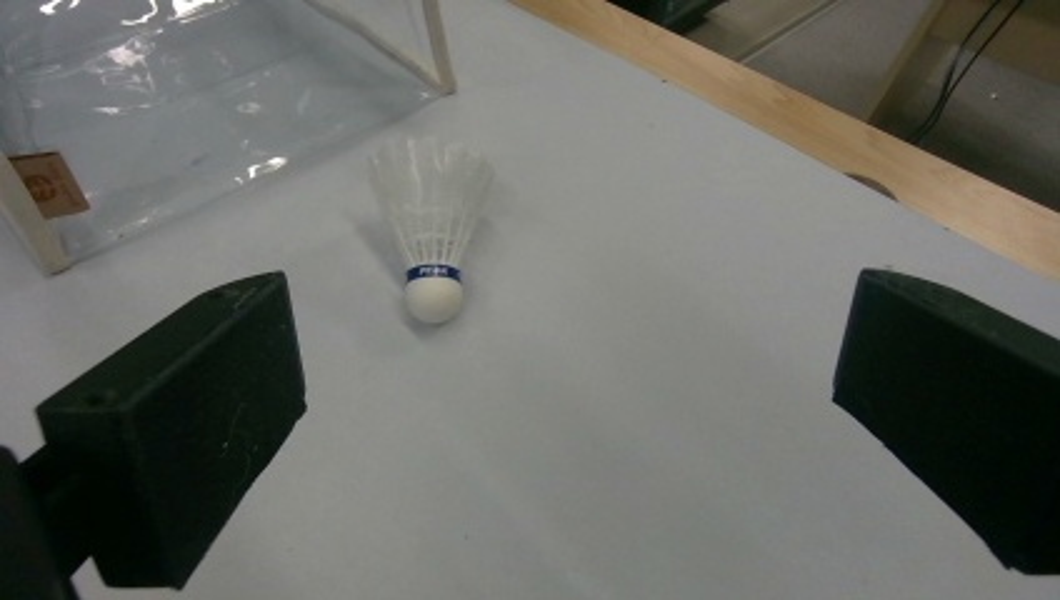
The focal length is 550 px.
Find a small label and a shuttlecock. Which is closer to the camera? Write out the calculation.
Small label: at (46, 186), depth ≈ 24.0 cm
Shuttlecock: at (431, 226), depth ≈ 27.6 cm
Comparison: 24.0 < 27.6
Closer: small label
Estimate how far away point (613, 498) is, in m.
0.214
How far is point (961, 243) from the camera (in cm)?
30.5
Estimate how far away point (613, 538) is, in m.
0.205
